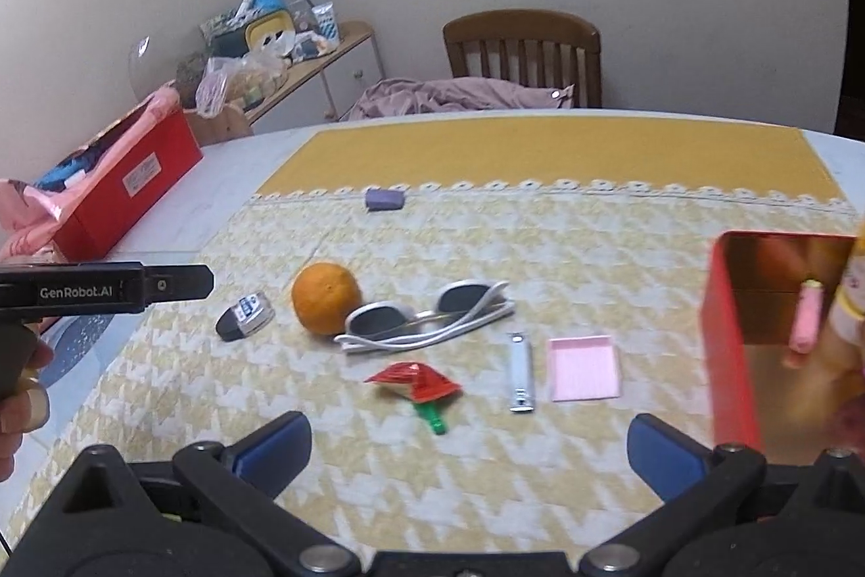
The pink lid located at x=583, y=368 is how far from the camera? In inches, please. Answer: ~11.9 inches
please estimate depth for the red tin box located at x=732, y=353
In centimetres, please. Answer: ~22.4 centimetres
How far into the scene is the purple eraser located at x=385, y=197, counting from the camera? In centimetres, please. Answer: ~48.3 centimetres
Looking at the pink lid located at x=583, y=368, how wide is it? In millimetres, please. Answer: ~46 millimetres
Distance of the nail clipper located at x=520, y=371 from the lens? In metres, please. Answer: ~0.307 metres
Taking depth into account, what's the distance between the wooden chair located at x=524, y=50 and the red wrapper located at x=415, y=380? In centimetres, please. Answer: ~107.2 centimetres
